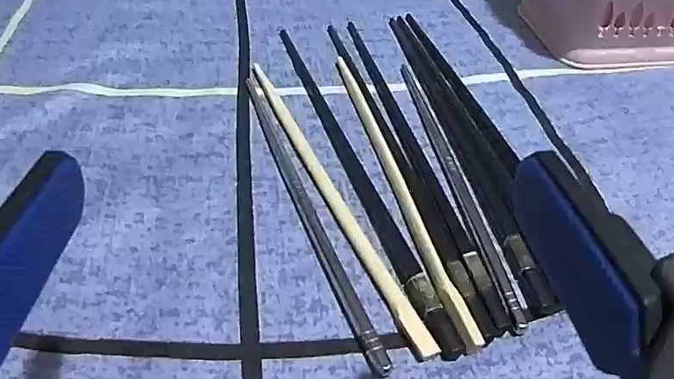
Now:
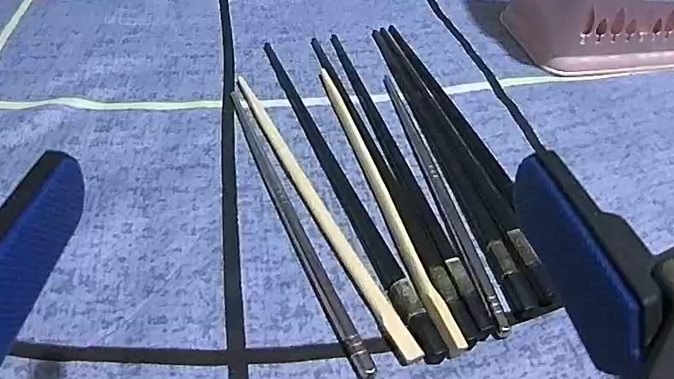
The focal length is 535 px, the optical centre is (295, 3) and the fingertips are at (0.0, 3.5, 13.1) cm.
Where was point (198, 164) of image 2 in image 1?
[212, 153]
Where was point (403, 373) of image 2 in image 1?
[418, 370]
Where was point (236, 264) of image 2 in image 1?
[251, 257]
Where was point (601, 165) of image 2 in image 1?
[619, 161]
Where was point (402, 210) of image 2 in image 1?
[419, 203]
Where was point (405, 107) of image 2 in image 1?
[422, 97]
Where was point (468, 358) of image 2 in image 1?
[484, 355]
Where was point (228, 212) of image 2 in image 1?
[242, 203]
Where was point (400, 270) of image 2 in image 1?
[417, 264]
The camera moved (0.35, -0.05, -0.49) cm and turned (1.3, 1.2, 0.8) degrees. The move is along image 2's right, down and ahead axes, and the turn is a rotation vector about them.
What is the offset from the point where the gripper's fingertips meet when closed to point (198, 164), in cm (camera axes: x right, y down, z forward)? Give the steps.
In image 1: (212, 153)
Lens distortion: small
With the camera's turn undone = (212, 153) rotated by (-1.3, -1.2, -0.8) degrees = (202, 168)
Disparity in x = 202 − 198 = 4 px, too small to triangulate
Depth by eye ≈ 24.7 cm
Right of the camera ≈ -4.7 cm
Down from the camera ≈ 7.8 cm
From the fingertips = (right, down, depth) − fingertips = (-4.7, 7.8, 24.7) − (0.0, 3.5, 13.1) = (-4.7, 4.3, 11.6) cm
Between the fingers? no
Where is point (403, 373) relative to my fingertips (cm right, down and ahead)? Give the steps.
In image 1: (418, 370)
Lens distortion: too large to triangulate
Depth by eye ≈ 14.9 cm
Right of the camera ≈ 3.7 cm
Down from the camera ≈ 12.7 cm
From the fingertips = (right, down, depth) − fingertips = (3.7, 12.7, 14.9) − (0.0, 3.5, 13.1) = (3.7, 9.2, 1.8) cm
Between the fingers? no
